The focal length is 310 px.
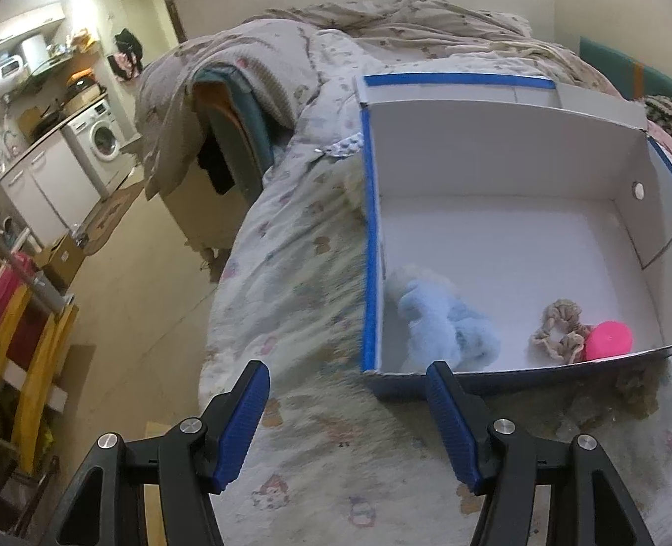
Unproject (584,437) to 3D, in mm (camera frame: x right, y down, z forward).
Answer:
(71, 47, 56)

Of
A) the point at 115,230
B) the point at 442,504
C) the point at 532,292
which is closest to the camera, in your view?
the point at 442,504

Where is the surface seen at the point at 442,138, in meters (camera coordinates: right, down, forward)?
(0.100, -0.130, 0.259)

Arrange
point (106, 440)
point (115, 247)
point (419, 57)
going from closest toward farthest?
point (106, 440) → point (419, 57) → point (115, 247)

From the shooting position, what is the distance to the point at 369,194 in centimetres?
18.9

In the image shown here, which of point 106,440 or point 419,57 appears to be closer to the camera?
point 106,440

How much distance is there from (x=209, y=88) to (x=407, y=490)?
579 mm

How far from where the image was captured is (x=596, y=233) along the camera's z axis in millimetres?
259

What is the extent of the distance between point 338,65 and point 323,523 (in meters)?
0.98

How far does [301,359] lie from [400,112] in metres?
0.24

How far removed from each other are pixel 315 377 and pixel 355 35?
1506 mm

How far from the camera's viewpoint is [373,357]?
141mm

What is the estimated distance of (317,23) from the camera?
108.4 centimetres

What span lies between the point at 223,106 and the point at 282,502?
540 mm

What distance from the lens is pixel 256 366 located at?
0.360 ft

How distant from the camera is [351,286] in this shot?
311 mm

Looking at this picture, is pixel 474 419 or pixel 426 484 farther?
pixel 426 484

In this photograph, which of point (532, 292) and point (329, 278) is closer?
point (532, 292)

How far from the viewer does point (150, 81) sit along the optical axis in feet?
1.87

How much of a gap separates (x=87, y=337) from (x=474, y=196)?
1.55 metres

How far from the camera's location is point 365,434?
0.694 ft

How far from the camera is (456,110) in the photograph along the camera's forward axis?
232 millimetres

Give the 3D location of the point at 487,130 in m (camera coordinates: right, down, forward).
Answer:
(0.142, -0.138, 0.242)
